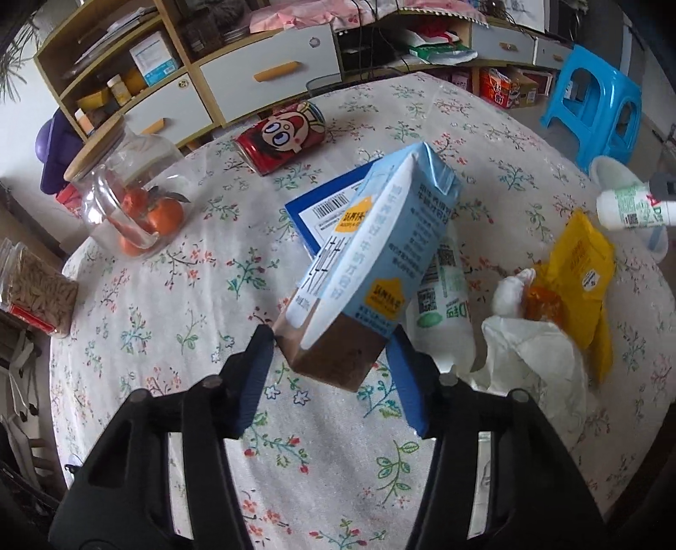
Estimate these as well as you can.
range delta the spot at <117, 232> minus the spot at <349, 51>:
-389 mm
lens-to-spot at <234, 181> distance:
251 mm
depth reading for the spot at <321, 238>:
165 mm
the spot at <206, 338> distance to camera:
165 mm
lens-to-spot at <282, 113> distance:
222 mm
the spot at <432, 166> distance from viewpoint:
111 mm
